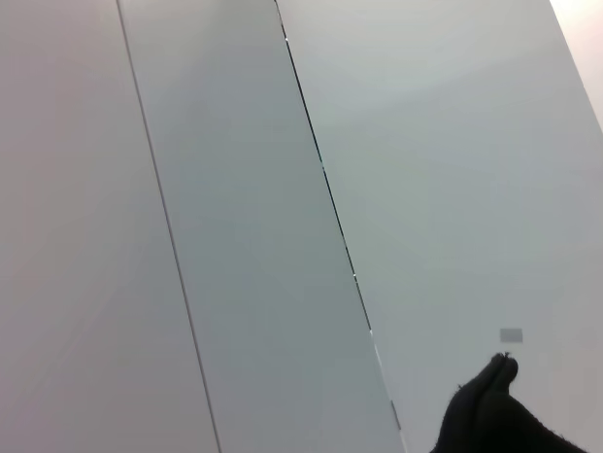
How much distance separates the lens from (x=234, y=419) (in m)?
0.60

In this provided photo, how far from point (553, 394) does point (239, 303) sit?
0.46 metres

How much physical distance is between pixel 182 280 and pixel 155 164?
0.413ft

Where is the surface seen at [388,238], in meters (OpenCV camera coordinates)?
(0.135, 0.019, 0.917)

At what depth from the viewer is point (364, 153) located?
3.095ft

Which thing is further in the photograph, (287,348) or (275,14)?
(275,14)

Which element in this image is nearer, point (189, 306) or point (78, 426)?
point (78, 426)

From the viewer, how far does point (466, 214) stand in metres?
0.87

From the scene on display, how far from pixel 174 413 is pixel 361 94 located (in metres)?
0.60

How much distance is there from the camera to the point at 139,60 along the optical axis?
2.145 ft

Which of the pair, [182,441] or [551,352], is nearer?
[182,441]

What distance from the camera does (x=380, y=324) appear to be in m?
0.91

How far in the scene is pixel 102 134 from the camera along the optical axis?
1.871 ft

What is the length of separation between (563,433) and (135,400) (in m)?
0.58

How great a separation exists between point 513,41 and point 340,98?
0.882 ft

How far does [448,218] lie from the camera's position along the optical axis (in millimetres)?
884

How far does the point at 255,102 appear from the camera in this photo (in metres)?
0.85

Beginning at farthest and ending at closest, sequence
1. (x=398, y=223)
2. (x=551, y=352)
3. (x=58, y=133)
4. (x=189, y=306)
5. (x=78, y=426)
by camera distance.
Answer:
(x=398, y=223) → (x=551, y=352) → (x=189, y=306) → (x=58, y=133) → (x=78, y=426)

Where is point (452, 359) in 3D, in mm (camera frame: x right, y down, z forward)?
(218, 193, 864)

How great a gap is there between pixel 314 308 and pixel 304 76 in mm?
409

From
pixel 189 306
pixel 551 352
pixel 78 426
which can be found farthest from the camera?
pixel 551 352

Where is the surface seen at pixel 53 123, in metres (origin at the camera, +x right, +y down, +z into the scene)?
(-0.218, -0.090, 0.526)

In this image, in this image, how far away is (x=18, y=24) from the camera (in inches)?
20.81
